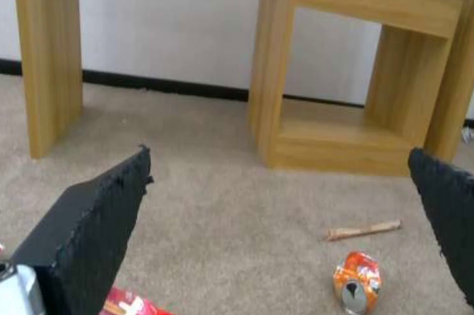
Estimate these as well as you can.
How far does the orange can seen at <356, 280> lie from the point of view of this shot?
Roughly 0.580 m
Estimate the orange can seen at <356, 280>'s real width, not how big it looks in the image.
Roughly 0.088 m
